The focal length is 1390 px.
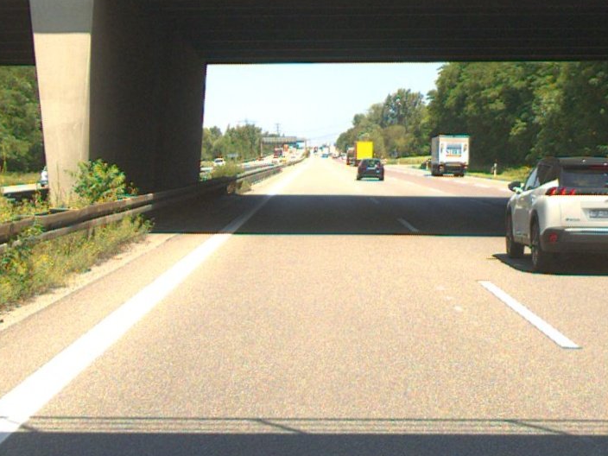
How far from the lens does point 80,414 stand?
27.9 ft

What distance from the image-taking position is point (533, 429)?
26.1 ft

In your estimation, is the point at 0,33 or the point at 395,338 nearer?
the point at 395,338

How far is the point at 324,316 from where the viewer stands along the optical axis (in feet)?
44.3

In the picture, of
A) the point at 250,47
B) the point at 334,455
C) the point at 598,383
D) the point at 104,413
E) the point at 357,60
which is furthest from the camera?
the point at 357,60

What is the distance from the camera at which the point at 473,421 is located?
26.7 ft

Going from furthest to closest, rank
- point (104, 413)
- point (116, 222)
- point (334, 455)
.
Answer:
point (116, 222), point (104, 413), point (334, 455)

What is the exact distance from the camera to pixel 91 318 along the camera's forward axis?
13.3 metres

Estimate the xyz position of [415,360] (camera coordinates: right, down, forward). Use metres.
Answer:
(0.85, 0.95, 10.57)

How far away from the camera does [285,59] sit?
51.6m

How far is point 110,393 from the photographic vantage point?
918cm

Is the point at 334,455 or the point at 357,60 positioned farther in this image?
the point at 357,60

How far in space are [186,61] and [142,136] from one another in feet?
32.2

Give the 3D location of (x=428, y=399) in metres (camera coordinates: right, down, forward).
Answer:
(0.80, 1.05, 9.00)

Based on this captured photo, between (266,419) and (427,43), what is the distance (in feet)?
128

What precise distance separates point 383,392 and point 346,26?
32161 mm

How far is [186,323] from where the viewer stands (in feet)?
41.8

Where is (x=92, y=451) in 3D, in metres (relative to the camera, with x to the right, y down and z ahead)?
(-1.10, 1.10, 7.38)

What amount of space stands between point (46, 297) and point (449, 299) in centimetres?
436

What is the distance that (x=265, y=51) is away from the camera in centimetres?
4620

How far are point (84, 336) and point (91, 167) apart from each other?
534 inches

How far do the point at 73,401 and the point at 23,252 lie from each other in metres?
6.14

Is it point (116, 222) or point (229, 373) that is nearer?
point (229, 373)
